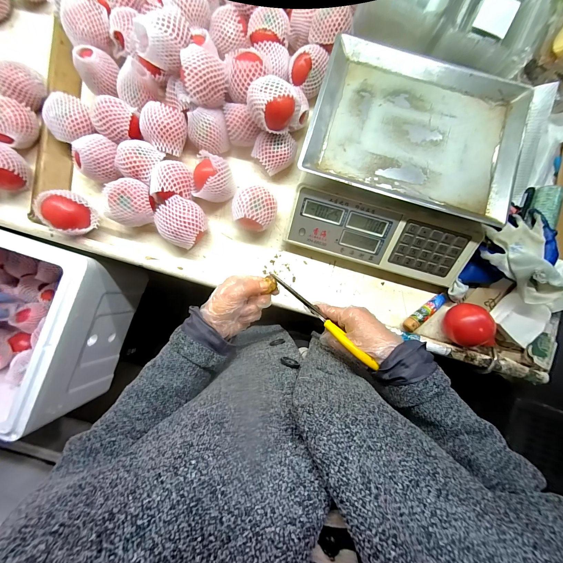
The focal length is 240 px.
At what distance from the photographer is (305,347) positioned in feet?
1.19

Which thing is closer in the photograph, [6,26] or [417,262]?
[417,262]

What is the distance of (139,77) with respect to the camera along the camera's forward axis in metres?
0.46

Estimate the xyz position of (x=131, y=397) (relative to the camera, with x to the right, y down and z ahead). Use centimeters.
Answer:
(-18.5, 14.3, 30.3)

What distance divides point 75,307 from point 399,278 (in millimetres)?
664

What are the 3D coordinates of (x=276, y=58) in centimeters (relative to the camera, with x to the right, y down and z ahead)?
(-1.0, -43.2, 47.3)

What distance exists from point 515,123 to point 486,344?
39.5 centimetres

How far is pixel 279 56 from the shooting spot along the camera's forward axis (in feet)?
1.56

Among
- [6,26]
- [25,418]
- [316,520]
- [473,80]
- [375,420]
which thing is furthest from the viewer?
[6,26]

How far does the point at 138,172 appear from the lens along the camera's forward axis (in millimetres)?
465

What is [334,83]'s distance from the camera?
1.368 ft

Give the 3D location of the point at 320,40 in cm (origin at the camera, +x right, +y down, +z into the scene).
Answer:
(7.5, -45.9, 46.6)

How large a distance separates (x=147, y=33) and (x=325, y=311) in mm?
514

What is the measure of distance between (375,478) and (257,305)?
0.787ft

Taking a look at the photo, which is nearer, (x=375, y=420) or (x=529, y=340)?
(x=375, y=420)

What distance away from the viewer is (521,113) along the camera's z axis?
41.3cm

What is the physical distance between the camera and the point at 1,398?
1.824ft

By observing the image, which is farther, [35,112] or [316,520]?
[35,112]

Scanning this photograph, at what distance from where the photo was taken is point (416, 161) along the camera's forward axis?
16.24 inches

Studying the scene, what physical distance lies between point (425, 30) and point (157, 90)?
51.0cm

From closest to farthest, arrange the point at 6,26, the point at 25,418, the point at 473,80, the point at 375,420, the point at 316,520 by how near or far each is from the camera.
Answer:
1. the point at 316,520
2. the point at 375,420
3. the point at 473,80
4. the point at 25,418
5. the point at 6,26

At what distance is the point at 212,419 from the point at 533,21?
2.578ft

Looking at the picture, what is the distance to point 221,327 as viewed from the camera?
0.34 metres
